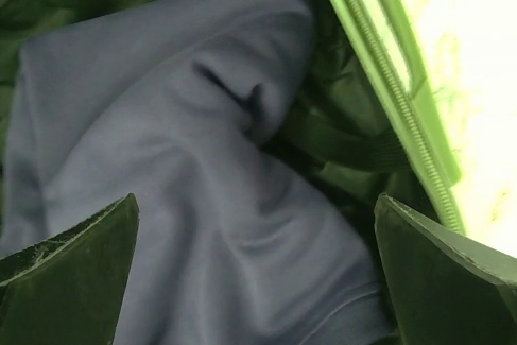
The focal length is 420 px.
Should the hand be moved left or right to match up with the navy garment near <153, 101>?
left

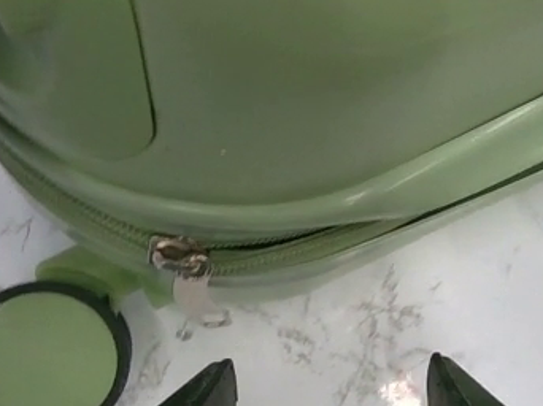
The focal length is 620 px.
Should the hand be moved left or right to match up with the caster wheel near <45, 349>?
left

